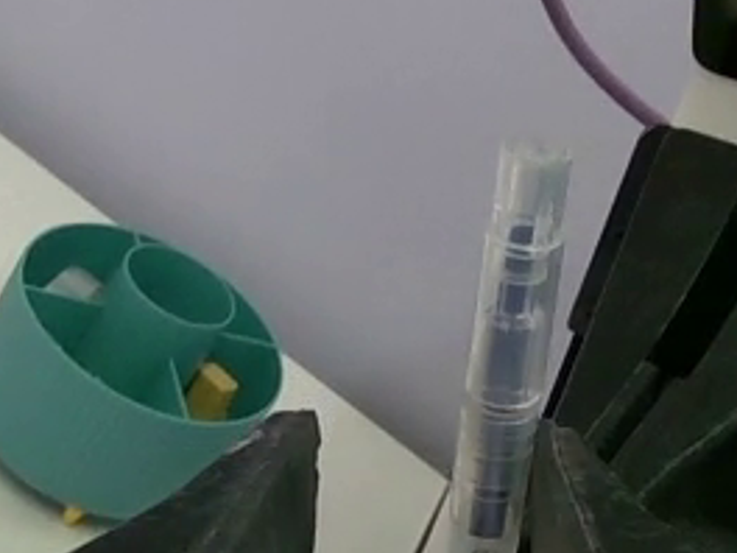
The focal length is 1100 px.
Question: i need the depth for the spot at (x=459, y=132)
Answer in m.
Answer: 0.759 metres

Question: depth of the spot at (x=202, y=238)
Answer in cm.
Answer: 84.1 centimetres

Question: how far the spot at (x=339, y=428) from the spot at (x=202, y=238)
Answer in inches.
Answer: 7.2 inches

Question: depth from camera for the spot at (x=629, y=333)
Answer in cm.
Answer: 20.8 centimetres

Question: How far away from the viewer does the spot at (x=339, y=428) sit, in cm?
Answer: 77.0 centimetres

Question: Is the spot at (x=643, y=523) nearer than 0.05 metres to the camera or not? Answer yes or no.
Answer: no

